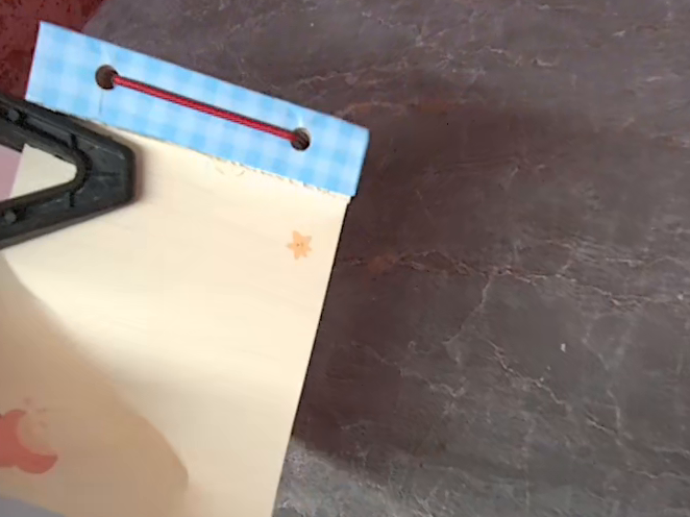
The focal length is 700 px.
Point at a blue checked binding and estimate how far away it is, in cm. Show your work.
Location: (63, 88)
Opposite edges: (34, 60), (360, 168)
Size in the image = √((360 − 34)² + (168 − 60)²) = 343 px
True size ≈ 9.0 cm
Distance = focal length × true size ÷ size in the image = 700 × 9.0 ÷ 343 = 18.4 cm
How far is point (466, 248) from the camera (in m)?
0.36
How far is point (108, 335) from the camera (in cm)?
19.6
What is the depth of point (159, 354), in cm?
19.9
